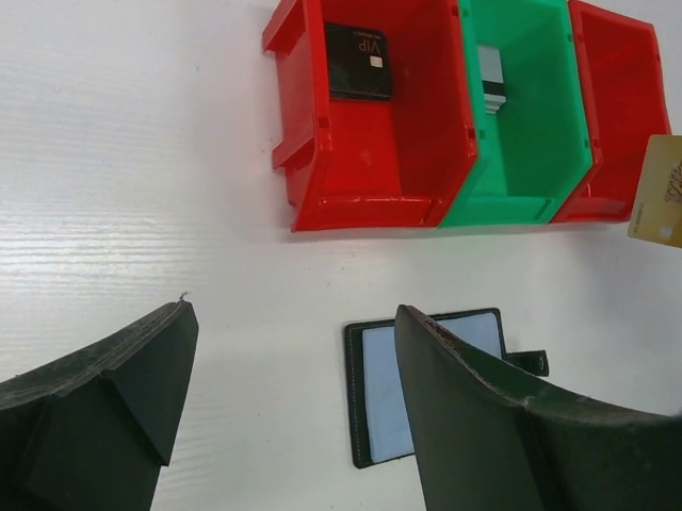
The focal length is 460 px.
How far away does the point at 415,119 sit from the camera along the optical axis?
0.356 m

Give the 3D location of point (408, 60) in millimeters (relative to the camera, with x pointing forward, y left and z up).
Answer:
(359, -51, 150)

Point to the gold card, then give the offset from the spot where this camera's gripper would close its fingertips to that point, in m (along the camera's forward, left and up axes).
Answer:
(680, 193), offset (0.225, -0.277, 0.066)

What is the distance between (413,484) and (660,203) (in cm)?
29.6

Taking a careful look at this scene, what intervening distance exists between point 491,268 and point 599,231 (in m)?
0.162

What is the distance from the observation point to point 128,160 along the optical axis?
28.4cm

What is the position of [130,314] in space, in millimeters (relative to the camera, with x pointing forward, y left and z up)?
(274, 129, -36)

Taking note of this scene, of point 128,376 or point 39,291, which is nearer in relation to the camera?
point 128,376

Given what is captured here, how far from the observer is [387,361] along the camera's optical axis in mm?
350

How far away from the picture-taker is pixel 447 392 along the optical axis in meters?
0.093

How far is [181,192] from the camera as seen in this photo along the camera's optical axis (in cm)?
29.8

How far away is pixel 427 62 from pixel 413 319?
0.271 m

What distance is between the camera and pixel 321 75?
27.2 centimetres

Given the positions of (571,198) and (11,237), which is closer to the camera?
(11,237)

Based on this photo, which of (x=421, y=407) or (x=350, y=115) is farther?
(x=350, y=115)

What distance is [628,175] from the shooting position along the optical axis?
456mm

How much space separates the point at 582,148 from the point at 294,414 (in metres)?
0.296

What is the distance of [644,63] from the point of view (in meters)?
0.441
